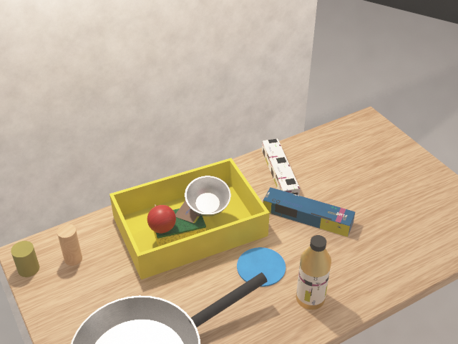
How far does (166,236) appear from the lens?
137.5 centimetres

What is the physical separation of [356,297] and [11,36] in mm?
958

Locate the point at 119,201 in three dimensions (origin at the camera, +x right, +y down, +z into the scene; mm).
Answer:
(-247, 66, 1431)

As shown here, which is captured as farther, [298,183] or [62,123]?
[62,123]

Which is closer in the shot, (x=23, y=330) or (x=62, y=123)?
(x=62, y=123)

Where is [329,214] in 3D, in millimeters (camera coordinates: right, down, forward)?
(226, 96, 1420)

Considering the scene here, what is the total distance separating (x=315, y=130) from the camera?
1.71 m

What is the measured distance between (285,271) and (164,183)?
345 millimetres

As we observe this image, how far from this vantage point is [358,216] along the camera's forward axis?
4.818 ft

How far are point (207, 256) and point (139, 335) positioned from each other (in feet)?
0.79

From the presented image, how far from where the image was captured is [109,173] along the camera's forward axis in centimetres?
184.2

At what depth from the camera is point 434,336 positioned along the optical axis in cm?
221.7

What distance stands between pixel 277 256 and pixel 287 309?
0.14 meters

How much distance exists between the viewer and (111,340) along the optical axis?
121.4 cm

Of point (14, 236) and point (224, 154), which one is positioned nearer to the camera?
point (14, 236)

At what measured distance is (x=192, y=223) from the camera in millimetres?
1394

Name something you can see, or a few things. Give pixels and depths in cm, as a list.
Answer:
- bowl (207, 196): 142.9 cm

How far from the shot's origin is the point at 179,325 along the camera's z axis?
1.22 m
